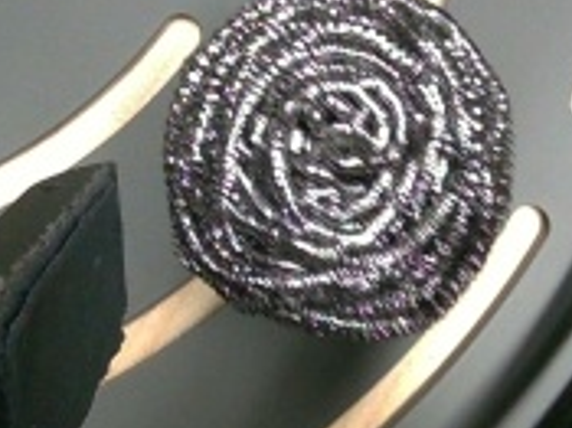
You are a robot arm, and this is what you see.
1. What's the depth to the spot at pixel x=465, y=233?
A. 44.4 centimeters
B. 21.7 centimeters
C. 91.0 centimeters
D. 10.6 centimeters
D
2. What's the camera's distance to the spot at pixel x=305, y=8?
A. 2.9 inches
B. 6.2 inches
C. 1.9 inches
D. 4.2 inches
D
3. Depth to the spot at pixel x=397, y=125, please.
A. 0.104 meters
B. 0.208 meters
A
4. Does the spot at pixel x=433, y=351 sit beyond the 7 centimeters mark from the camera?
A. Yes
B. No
A
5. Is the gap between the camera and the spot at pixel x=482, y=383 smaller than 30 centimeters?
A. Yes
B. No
A
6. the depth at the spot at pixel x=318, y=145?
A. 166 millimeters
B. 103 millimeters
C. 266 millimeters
B
